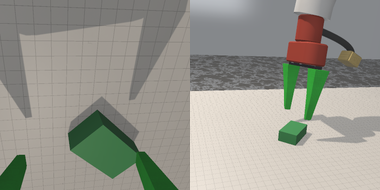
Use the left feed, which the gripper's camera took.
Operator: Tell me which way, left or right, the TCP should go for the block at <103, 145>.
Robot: Confirmed: right.
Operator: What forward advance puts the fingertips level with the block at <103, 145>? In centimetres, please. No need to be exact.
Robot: Approximately 2 cm.
